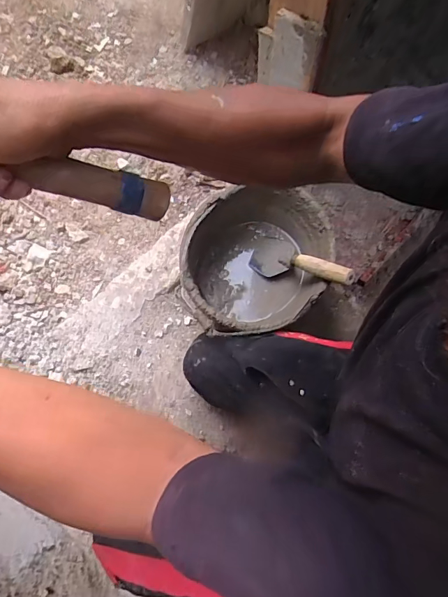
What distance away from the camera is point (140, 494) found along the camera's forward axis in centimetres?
28.6

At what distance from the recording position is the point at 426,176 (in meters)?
0.30

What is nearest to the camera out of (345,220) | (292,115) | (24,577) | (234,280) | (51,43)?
(292,115)

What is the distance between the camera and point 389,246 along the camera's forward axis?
87.2cm

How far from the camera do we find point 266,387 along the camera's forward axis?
2.136ft

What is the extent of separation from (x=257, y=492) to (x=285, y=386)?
15.52 inches

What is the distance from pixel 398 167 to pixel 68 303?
755mm

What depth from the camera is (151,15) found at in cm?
117.0

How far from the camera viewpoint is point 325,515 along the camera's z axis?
0.749 ft

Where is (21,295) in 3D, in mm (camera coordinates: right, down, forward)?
(-439, -7, 881)

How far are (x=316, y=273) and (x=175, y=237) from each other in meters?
0.36

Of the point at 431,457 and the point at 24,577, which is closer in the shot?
the point at 431,457

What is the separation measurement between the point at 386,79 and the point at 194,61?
515 millimetres

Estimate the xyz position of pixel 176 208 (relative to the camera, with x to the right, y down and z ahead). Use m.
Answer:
(-0.114, -0.214, 0.968)

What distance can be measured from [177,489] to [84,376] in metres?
0.58

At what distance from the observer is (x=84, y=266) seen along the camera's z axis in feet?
3.04

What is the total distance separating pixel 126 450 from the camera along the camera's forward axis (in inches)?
11.55

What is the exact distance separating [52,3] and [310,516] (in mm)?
1494

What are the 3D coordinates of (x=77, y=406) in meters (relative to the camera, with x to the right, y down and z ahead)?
(-0.107, 0.079, 0.295)

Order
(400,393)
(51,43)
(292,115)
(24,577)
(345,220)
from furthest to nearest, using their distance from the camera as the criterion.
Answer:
1. (51,43)
2. (345,220)
3. (24,577)
4. (292,115)
5. (400,393)

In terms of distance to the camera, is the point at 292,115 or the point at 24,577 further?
the point at 24,577

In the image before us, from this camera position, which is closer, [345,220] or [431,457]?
[431,457]

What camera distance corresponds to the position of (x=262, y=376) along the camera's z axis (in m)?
0.65
